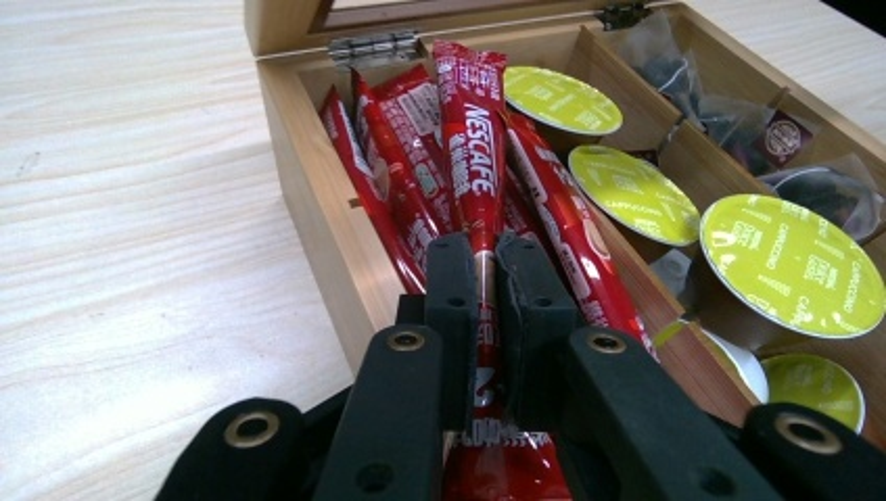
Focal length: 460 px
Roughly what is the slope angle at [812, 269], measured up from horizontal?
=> 2°
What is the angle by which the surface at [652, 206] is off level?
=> 14°
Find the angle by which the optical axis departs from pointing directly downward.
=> 37°
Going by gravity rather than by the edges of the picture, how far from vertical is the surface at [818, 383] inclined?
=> 25°
